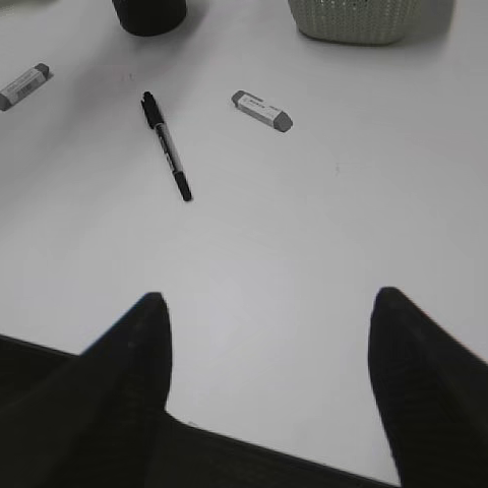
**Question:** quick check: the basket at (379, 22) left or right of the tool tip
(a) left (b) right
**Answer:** b

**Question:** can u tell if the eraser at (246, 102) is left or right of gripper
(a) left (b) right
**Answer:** a

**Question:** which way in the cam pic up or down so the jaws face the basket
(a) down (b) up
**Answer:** b

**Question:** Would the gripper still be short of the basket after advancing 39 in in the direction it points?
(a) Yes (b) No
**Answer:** b

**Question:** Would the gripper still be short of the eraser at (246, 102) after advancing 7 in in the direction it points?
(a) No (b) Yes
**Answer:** b

